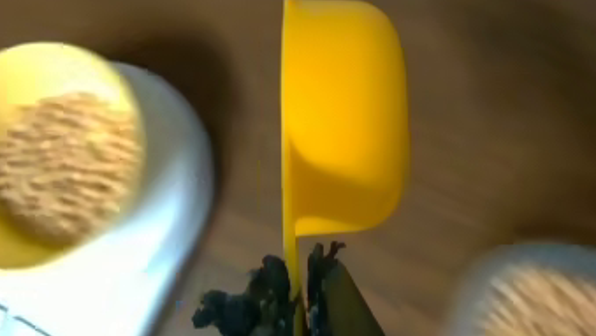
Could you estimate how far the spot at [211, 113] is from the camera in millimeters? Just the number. 368
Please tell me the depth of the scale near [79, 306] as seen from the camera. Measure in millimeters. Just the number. 330
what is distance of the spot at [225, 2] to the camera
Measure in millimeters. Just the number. 381
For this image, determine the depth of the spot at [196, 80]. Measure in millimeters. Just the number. 373
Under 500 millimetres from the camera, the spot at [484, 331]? yep
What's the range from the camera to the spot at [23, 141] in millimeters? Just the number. 320
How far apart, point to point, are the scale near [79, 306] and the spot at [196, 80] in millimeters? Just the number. 154
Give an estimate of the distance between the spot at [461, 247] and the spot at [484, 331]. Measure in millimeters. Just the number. 64
